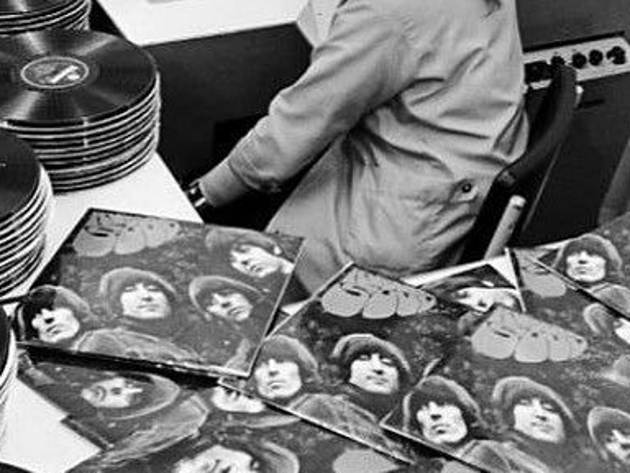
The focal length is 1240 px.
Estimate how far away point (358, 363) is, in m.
1.659
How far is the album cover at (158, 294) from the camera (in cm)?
174.9
